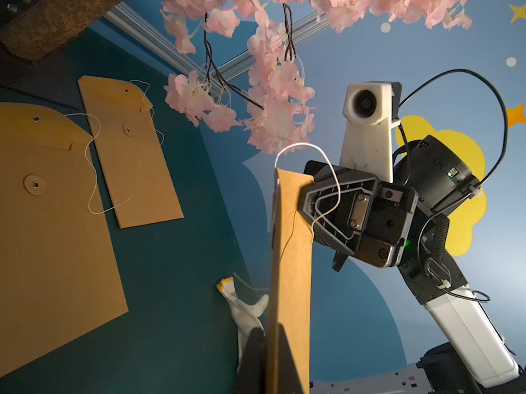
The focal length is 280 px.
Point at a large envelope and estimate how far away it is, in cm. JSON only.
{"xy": [34, 281], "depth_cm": 28.1}
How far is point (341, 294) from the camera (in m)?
0.77
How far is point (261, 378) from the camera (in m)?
0.07
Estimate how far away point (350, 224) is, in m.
0.21
